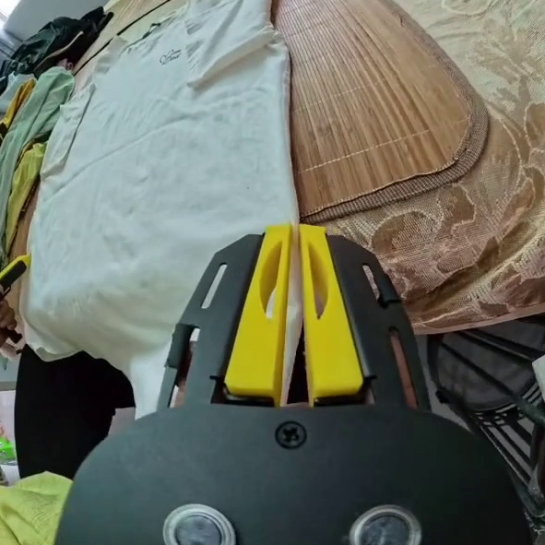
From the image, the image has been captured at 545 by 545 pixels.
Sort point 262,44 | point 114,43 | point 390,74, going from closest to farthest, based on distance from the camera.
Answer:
1. point 390,74
2. point 262,44
3. point 114,43

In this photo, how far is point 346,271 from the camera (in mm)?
90

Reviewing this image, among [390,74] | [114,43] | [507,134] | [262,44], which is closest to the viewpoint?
[507,134]

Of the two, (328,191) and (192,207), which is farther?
(192,207)

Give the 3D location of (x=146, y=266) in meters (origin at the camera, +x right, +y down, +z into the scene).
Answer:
(-0.124, -0.003, 0.237)

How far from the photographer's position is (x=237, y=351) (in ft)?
0.23

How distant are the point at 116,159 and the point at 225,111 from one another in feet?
0.60

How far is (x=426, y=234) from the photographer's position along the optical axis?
0.16 meters

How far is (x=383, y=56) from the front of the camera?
0.17m

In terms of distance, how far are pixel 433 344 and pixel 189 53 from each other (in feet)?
2.55

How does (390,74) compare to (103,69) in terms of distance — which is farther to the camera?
(103,69)

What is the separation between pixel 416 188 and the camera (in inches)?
6.09

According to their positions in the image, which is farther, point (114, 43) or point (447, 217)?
point (114, 43)

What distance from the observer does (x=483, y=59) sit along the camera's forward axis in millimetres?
124

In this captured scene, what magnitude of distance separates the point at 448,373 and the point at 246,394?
63.7 centimetres

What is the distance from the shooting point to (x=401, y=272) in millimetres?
178

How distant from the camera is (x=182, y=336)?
0.251 feet

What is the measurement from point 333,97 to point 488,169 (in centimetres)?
14.5

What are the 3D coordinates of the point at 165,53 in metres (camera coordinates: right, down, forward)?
(-0.199, -0.373, 0.324)

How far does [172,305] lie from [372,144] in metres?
0.22

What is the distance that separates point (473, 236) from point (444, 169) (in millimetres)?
55

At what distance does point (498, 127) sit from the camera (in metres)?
0.13

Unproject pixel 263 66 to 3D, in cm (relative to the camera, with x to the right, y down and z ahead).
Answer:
(-1.4, -21.8, 22.0)
